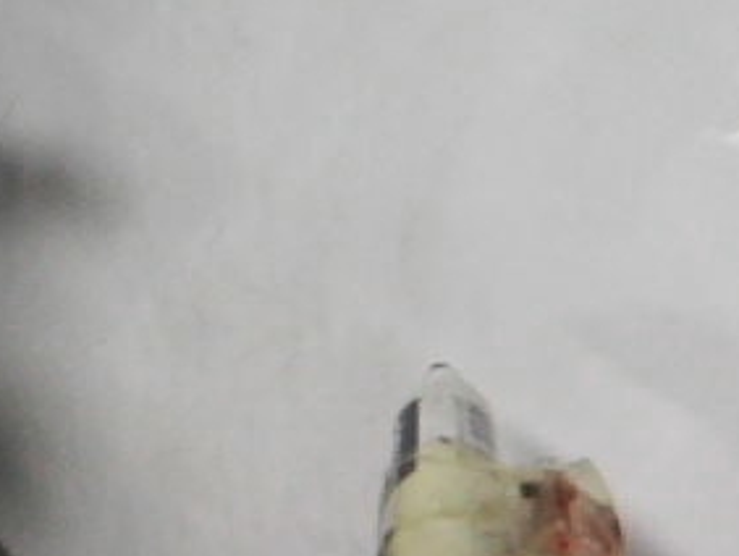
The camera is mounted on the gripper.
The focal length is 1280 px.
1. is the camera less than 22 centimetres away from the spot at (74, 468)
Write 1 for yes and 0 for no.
0
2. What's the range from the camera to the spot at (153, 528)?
~35.0 centimetres
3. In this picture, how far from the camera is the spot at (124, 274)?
~35.8 centimetres
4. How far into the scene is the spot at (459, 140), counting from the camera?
~25.9 centimetres
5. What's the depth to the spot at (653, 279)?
~22.1 centimetres
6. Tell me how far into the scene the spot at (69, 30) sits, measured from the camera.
~38.0 centimetres
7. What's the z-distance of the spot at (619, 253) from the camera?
~22.7 centimetres
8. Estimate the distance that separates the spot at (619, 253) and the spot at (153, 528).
~17.6 centimetres
